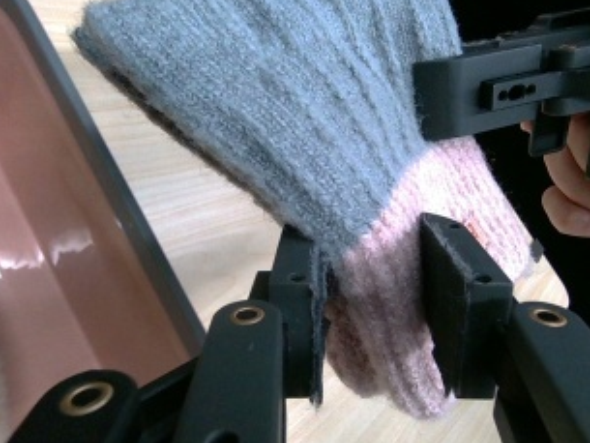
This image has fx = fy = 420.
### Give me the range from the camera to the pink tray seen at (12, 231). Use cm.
Around 21.6 centimeters

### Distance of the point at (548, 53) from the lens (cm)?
Around 12.5 centimeters

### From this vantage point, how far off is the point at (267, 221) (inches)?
Around 12.2 inches

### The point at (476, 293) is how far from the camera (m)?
Around 0.068 meters

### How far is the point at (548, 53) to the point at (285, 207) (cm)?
Around 10.4 centimeters

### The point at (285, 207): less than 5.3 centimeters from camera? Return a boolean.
False

